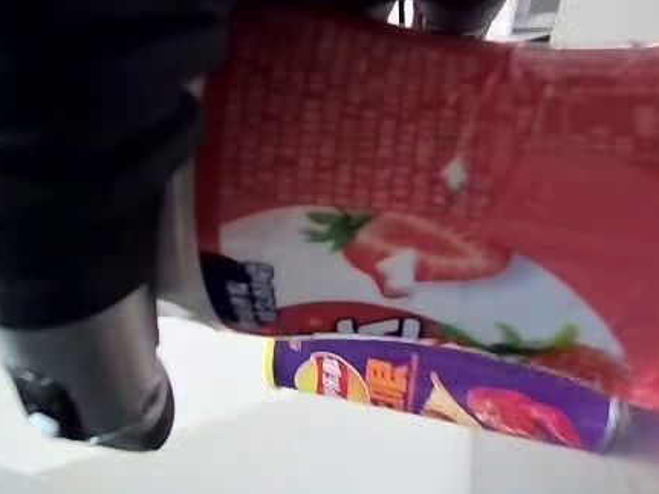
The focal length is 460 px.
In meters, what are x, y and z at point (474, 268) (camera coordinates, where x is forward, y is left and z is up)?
(0.074, -0.022, -0.003)

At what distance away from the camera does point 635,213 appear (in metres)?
0.07

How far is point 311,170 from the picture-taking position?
0.07 m

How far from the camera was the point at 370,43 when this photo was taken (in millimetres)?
71

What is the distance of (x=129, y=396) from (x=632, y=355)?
0.08 meters

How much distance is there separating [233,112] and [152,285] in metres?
0.03

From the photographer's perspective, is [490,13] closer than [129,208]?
No

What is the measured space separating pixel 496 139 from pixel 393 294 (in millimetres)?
28

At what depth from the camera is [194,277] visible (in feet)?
0.25

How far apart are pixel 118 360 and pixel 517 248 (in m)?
0.07

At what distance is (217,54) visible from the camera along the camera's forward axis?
2.41 inches

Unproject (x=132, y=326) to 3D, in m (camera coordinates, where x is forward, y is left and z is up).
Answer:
(0.074, 0.032, -0.013)

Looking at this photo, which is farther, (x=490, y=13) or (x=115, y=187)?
(x=490, y=13)

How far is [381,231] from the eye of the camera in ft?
0.24

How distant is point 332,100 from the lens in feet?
0.23

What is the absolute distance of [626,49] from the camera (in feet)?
0.24

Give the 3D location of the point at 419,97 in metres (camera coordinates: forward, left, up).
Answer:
(0.070, -0.013, 0.022)

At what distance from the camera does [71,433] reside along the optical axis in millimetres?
81
